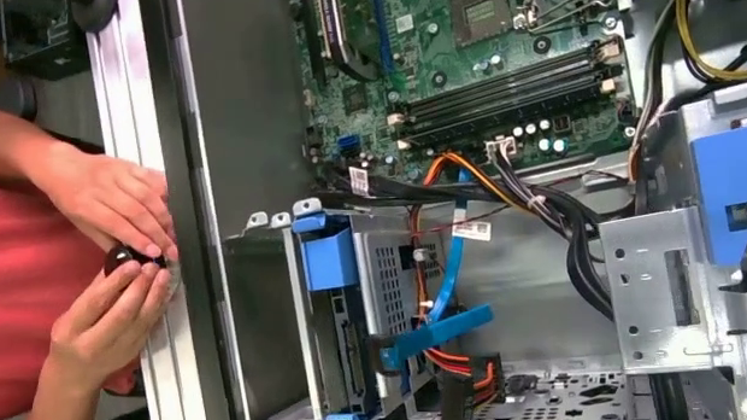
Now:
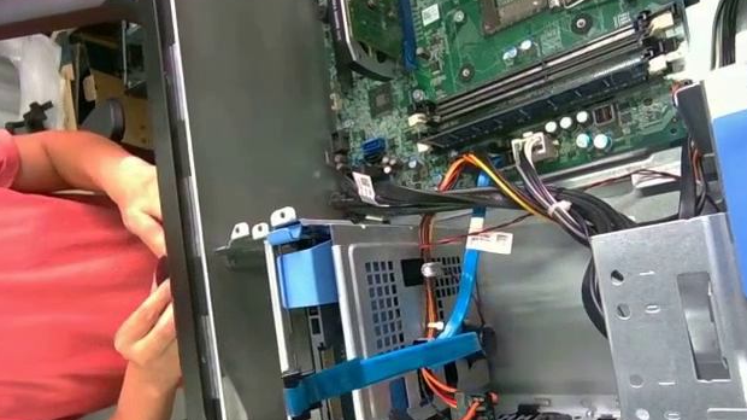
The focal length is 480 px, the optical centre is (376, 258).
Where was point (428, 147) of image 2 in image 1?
[407, 145]
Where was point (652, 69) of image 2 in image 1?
[603, 89]
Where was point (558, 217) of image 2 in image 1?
[536, 209]
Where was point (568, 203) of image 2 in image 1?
[543, 197]
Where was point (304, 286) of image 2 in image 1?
[328, 270]
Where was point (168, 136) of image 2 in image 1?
[179, 128]
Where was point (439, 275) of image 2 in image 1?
[427, 260]
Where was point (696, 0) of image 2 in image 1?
[632, 35]
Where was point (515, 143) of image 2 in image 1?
[488, 144]
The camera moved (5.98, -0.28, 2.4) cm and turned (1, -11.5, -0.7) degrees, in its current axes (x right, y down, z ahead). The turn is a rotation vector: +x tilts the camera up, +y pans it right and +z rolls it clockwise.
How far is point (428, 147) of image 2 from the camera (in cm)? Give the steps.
Match in image 1: (407, 145)
Lens distortion: small
Without the rotation = (407, 145) rotated by (-1, 11.5, 0.7) degrees = (507, 151)
Parallax in x = 507 − 428 = 79 px
Pixels from centre = 507 − 376 = 131 px
Depth = (focal length × move right − pixels from centre × move ahead) ÷ parallax = (480 × 5.98 − 131 × 2.4) ÷ 79 = (2870.4 − 314.4) ÷ 79 = 2556 ÷ 79 = 32.4 cm
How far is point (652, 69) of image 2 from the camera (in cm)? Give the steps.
Match in image 1: (603, 89)
Lens distortion: small
Without the rotation = (603, 89) rotated by (-1, 11.5, 0.7) degrees = (736, 81)
Parallax in x = 736 − 652 = 84 px
Pixels from centre = 736 − 376 = 360 px
Depth = (focal length × move right − pixels from centre × move ahead) ÷ parallax = (480 × 5.98 − 360 × 2.4) ÷ 84 = (2870.4 − 864) ÷ 84 = 2006.4 ÷ 84 = 23.9 cm
